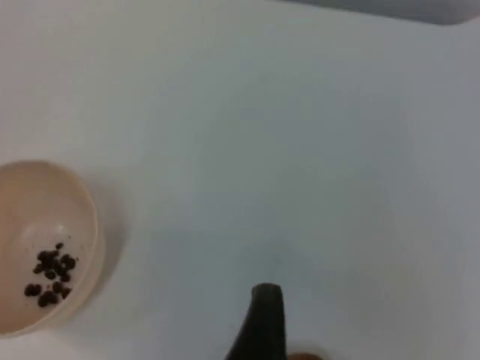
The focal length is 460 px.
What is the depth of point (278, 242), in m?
0.412
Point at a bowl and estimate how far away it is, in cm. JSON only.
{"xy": [37, 217], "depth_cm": 43.6}
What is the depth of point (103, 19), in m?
0.557
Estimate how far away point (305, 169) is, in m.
0.442
